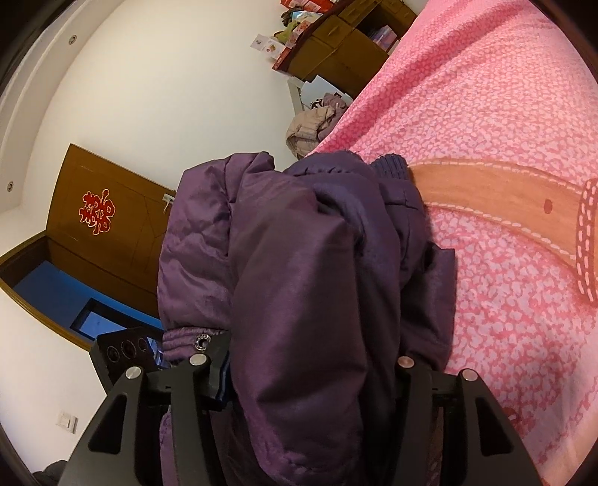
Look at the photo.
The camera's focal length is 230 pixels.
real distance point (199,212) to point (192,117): 1643 millimetres
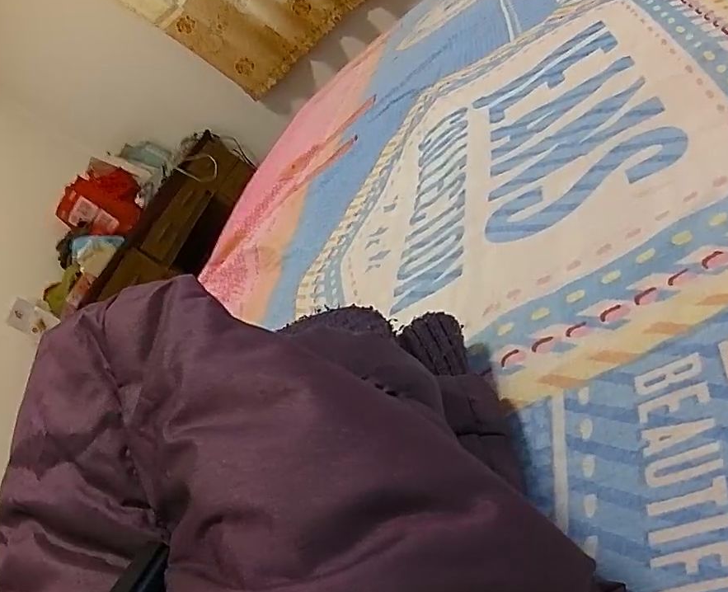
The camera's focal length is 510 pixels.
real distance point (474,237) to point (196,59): 2213 millimetres
